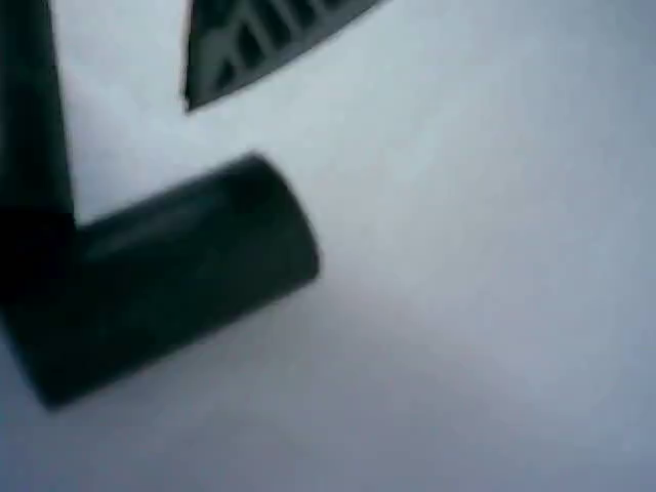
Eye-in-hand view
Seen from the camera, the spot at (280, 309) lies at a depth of 16.6cm.
